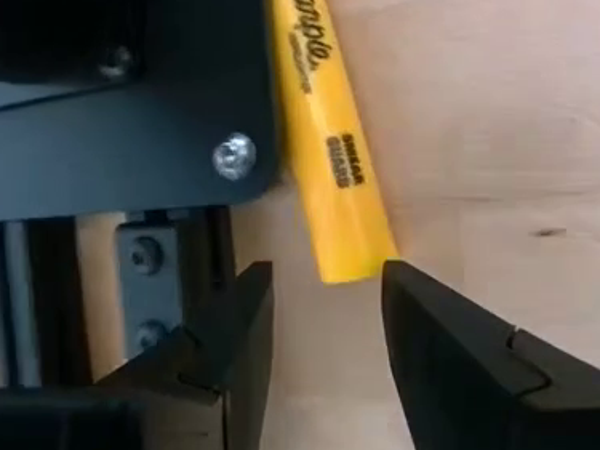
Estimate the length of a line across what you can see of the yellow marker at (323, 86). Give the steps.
Physical size ≈ 1.8 cm
Edges: (280, 98), (348, 80)
Size in pixels = √((348 - 280)² + (98 - 80)²) = 70 px
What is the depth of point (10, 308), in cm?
14.5
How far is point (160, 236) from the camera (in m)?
0.13
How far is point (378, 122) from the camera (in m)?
0.13
